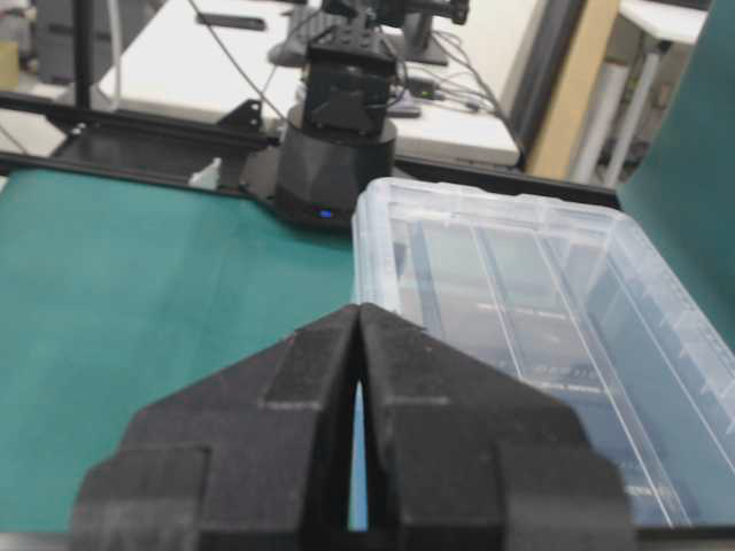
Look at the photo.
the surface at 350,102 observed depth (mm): 657
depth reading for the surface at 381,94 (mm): 653
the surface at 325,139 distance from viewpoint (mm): 681
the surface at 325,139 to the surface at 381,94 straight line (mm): 67
